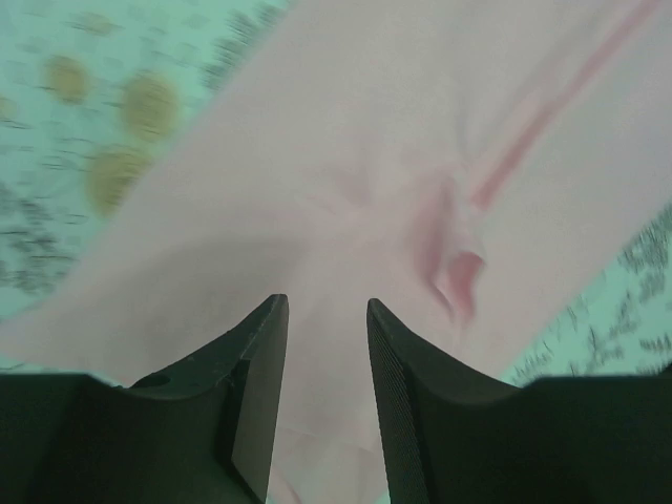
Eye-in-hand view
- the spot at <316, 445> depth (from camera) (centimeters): 25.9
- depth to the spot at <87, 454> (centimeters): 3.4
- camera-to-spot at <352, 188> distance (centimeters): 22.2
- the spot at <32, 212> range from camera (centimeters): 20.6
